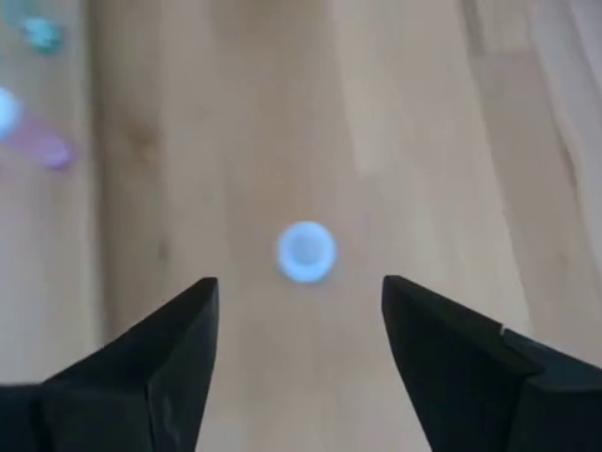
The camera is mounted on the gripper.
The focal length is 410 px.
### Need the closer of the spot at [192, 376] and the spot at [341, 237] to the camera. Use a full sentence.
In the comparison between the spot at [192, 376] and the spot at [341, 237], the closer to the camera is the spot at [192, 376].

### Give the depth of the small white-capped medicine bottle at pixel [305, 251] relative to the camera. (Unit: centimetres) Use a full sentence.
In this image, the depth of the small white-capped medicine bottle at pixel [305, 251] is roughly 24.5 cm.

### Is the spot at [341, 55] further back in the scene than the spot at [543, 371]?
Yes

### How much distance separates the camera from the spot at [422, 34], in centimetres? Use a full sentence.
The range from the camera to the spot at [422, 34] is 31.9 cm.

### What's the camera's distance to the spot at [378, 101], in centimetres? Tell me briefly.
The depth of the spot at [378, 101] is 30.8 cm.

